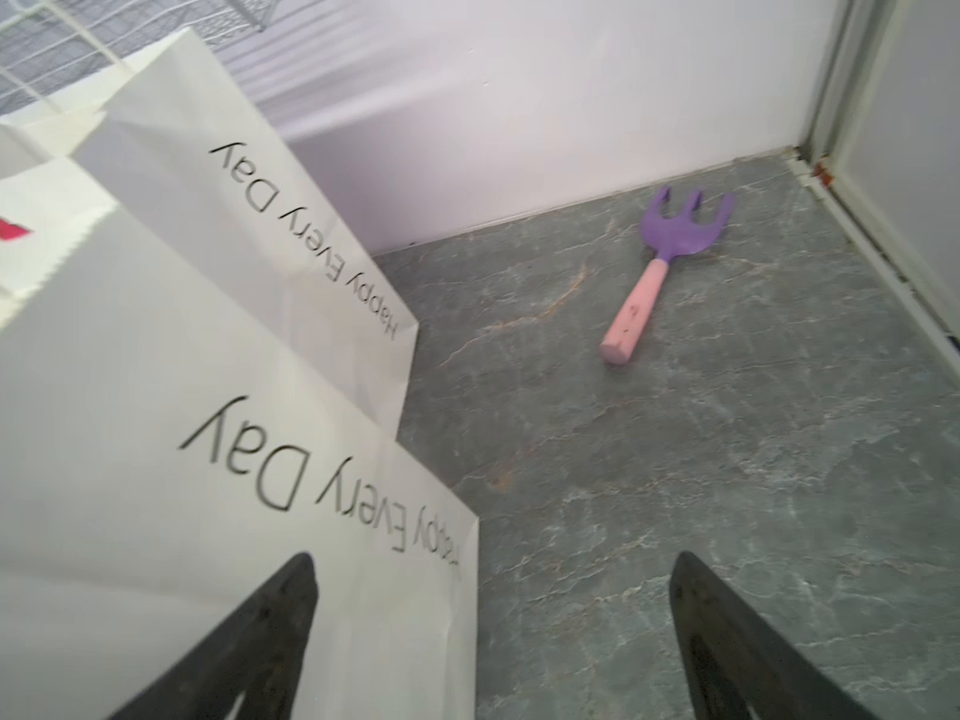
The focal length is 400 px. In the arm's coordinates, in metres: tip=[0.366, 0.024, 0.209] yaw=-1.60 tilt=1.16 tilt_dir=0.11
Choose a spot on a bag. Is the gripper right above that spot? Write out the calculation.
Bag: pixel (171, 443)
Going straight down, the gripper lands at: (587, 654)
Offset right in the image ≈ -0.086 m
Offset up in the image ≈ 0.031 m
Image right, in the arm's axes = (cos(yaw), sin(yaw)) = (cos(-1.60), sin(-1.60)) = (-0.029, -1.000)
Image up, in the arm's axes = (-sin(yaw), cos(yaw)) = (1.000, -0.029)
Move = offset right · image right + offset up · image up = -0.086 · (-0.029, -1.000) + 0.031 · (1.000, -0.029) = (0.033, 0.085) m
Goal = tip + move = (0.366, 0.024) + (0.033, 0.085) = (0.399, 0.109) m
Distance to move = √(0.033² + 0.085²) = 0.091 m
Lined up (within 0.02 m)? 0.091 ≥ 0.02, so no
